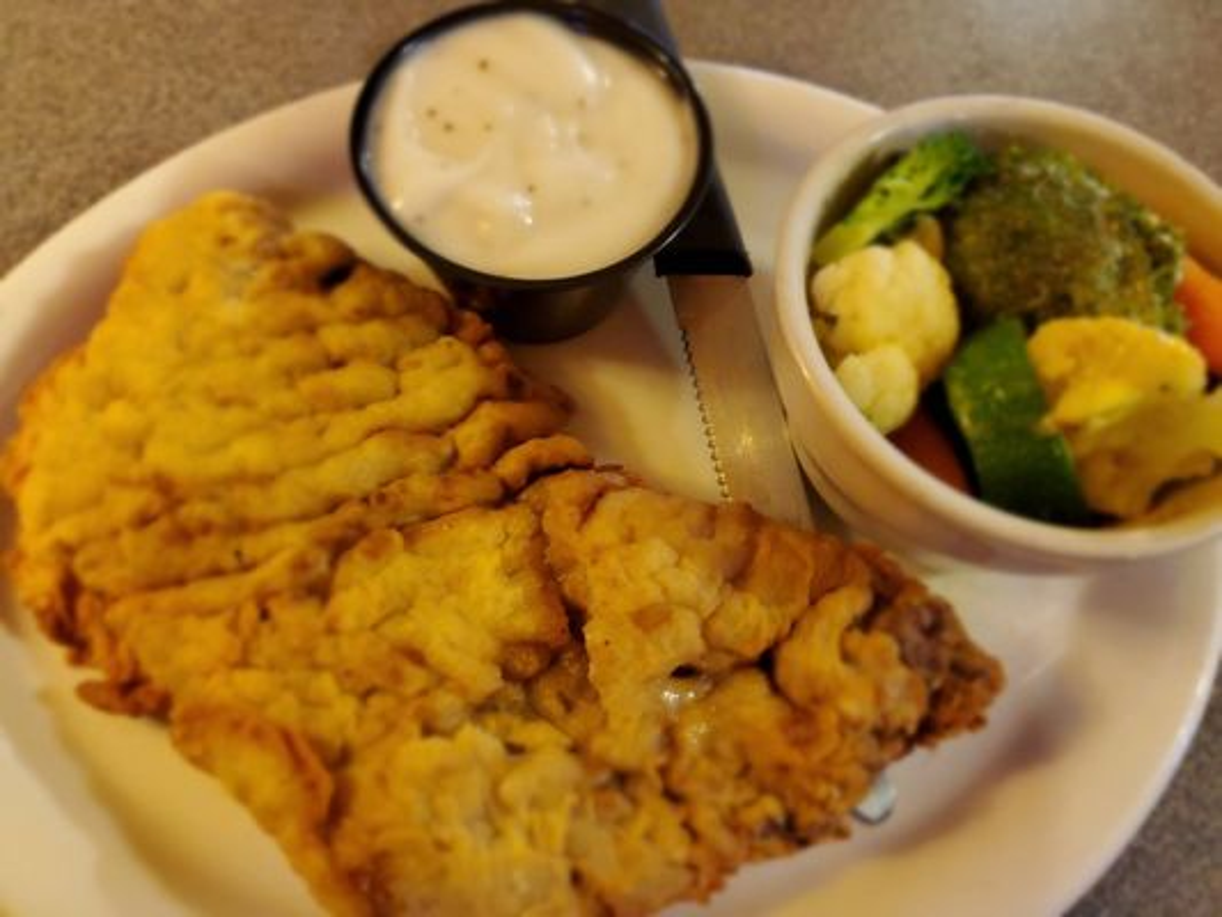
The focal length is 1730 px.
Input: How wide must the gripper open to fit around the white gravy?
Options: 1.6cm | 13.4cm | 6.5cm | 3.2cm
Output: 6.5cm
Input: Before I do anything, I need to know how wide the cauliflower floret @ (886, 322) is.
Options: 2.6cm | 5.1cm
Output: 2.6cm
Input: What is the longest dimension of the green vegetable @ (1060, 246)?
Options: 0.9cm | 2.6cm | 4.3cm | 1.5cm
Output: 4.3cm
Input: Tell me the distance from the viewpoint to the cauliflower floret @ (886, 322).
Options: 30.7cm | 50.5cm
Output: 30.7cm
